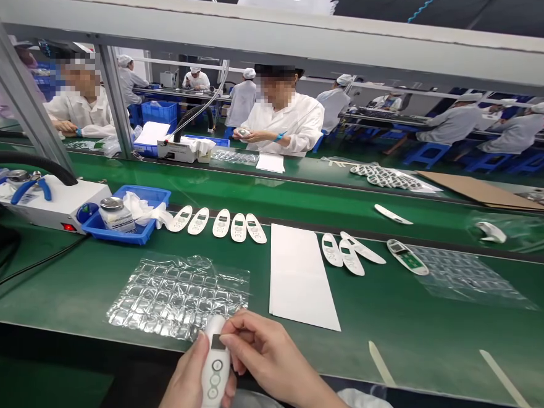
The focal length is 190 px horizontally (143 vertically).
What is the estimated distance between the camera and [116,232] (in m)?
0.327

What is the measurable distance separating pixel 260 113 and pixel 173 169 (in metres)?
0.674

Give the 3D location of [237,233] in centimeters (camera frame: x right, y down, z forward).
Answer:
(-9.0, 10.1, 49.5)

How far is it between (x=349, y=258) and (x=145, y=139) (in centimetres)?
94.8

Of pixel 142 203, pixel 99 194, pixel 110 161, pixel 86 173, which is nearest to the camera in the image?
pixel 99 194

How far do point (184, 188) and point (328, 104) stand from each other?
9.609ft

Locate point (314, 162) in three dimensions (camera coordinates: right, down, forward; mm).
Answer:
(226, -323, 1242)

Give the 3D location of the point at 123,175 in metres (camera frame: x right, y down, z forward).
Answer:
(-1.030, -0.268, 1.117)

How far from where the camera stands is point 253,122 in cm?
114.2

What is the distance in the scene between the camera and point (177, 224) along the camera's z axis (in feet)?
1.475

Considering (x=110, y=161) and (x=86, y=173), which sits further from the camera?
(x=86, y=173)

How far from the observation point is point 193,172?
0.837 m

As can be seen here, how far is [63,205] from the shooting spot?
0.281 m

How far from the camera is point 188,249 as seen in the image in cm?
41.0

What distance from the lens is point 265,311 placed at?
361 millimetres

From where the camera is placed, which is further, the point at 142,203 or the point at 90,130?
the point at 90,130

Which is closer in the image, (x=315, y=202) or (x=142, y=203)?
(x=142, y=203)

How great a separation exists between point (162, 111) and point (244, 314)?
131.37 inches

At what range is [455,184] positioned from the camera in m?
1.280

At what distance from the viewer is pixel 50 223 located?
0.979 feet

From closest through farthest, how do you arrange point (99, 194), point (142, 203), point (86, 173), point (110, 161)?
1. point (99, 194)
2. point (142, 203)
3. point (110, 161)
4. point (86, 173)

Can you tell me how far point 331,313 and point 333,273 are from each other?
111 mm

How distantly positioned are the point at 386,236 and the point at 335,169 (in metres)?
0.598
